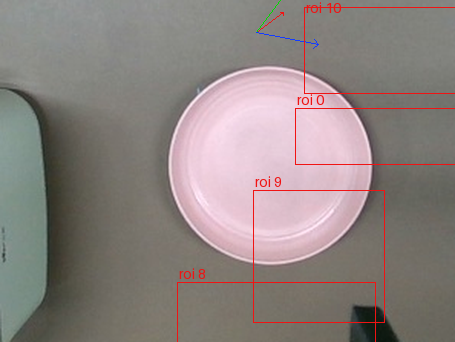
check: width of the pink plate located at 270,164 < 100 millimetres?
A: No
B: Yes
A

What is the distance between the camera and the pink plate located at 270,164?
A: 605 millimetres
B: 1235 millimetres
A

